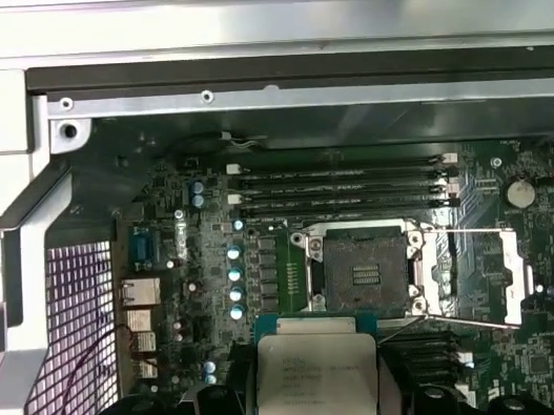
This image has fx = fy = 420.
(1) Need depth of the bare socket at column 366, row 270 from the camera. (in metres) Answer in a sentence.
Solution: Measured from the camera, the bare socket at column 366, row 270 is 0.293 m away.
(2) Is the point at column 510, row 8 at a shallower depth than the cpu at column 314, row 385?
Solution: nope
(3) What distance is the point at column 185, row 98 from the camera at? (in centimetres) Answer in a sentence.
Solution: Seen from the camera, the point at column 185, row 98 lies at a depth of 14.8 cm.
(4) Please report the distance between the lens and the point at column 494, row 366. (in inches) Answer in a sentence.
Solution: Looking through the camera, the point at column 494, row 366 is about 11.5 in away.
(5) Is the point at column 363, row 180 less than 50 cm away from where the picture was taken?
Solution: yep
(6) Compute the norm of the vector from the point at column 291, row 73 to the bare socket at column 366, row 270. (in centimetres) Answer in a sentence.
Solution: As the crow flies, the point at column 291, row 73 to the bare socket at column 366, row 270 is 18.2 cm.
